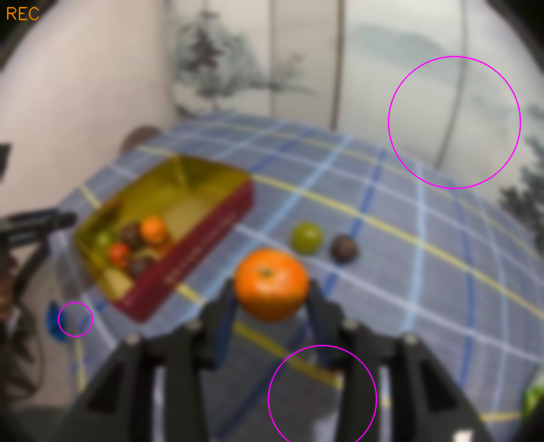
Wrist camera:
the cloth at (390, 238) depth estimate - 258mm
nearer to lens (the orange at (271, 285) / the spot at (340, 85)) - the orange at (271, 285)
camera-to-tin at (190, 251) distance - 214mm
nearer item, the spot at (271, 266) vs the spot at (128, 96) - the spot at (271, 266)
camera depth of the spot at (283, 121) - 597mm
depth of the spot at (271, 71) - 948mm
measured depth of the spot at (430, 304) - 184mm
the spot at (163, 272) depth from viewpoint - 184mm
